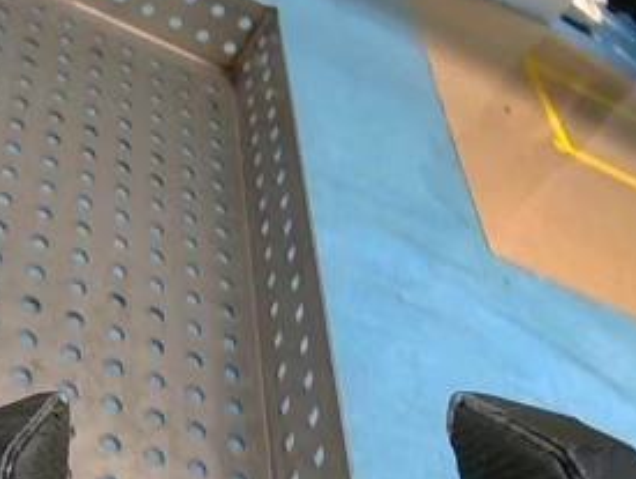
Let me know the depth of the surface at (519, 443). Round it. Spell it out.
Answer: nine centimetres
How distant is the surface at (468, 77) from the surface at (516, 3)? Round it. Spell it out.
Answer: twenty centimetres
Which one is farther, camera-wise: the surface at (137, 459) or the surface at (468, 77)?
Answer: the surface at (468, 77)
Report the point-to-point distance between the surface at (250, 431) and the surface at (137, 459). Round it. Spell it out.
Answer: four centimetres
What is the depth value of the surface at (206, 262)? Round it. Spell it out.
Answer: thirty-two centimetres
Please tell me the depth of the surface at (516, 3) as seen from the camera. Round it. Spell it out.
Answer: seventy-nine centimetres
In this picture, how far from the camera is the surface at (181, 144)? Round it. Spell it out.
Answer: thirty-six centimetres
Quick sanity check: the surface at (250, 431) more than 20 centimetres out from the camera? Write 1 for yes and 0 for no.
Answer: 1
